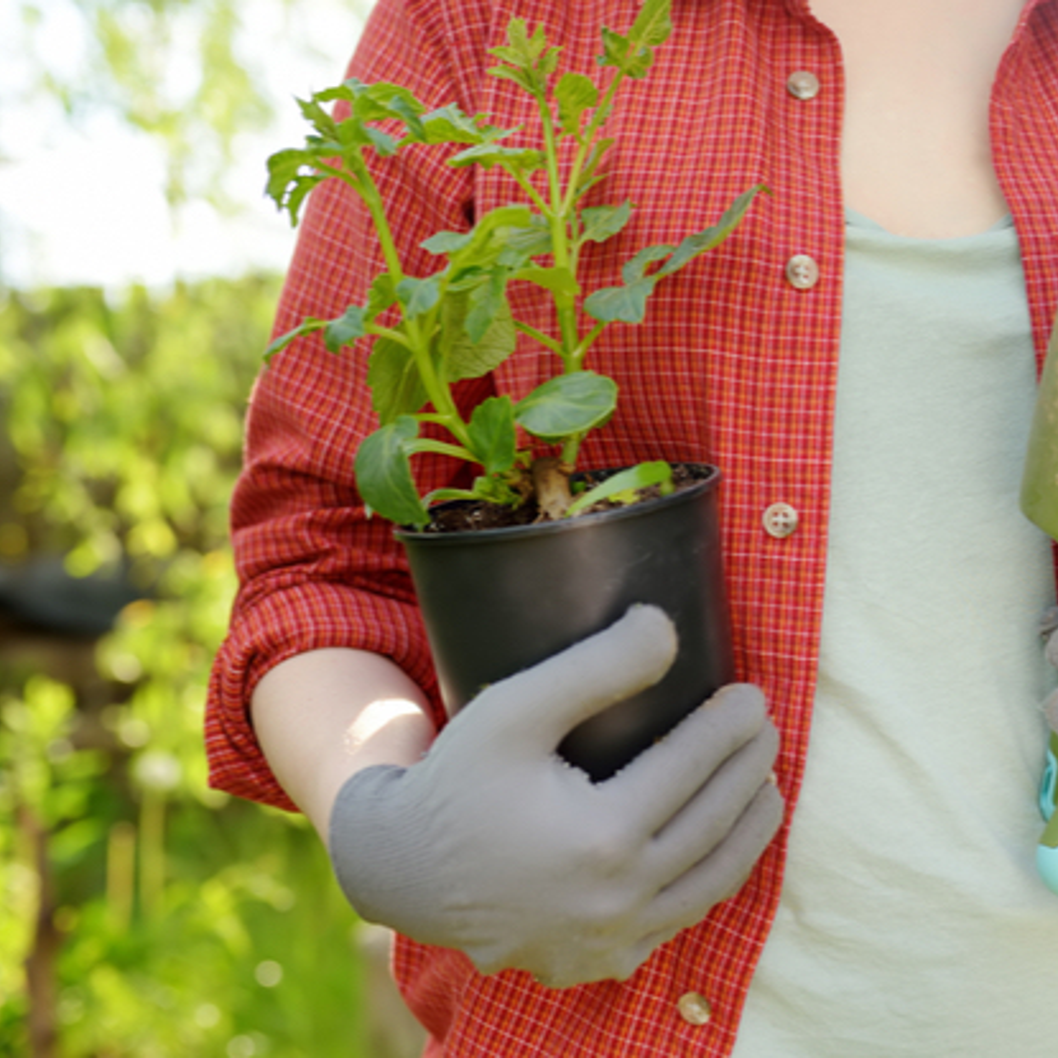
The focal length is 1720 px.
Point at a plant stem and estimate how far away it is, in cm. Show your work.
Location: (409, 325)
Endpoints: (355, 154), (465, 444)
Apparent span = sqrt((465 - 355)^2 + (444 - 154)^2) = 310 px
Real span ≈ 11.7 cm
Depth = focal length * real span / apparent span = 1720 * 11.7 / 310 = 64.9 cm
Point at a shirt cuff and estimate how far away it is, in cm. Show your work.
Location: (286, 641)
Endpoints: (205, 745), (391, 597)
Apparent span = sqrt((391 - 205)^2 + (745 - 597)^2) = 238 px
Real span ≈ 10.2 cm
Depth = focal length * real span / apparent span = 1720 * 10.2 / 238 = 73.7 cm
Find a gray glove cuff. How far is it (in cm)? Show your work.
Location: (378, 847)
Endpoints: (368, 768), (393, 929)
Apparent span = sqrt((393 - 368)^2 + (929 - 768)^2) = 163 px
Real span ≈ 6.1 cm
Depth = focal length * real span / apparent span = 1720 * 6.1 / 163 = 64.4 cm
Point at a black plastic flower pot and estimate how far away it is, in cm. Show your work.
Location: (579, 600)
Endpoints: (421, 610), (725, 605)
Apparent span = sqrt((725 - 421)^2 + (610 - 605)^2) = 304 px
Real span ≈ 11.2 cm
Depth = focal length * real span / apparent span = 1720 * 11.2 / 304 = 63.4 cm
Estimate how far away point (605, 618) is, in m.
0.638
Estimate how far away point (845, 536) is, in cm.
72.1
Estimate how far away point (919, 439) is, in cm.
72.5
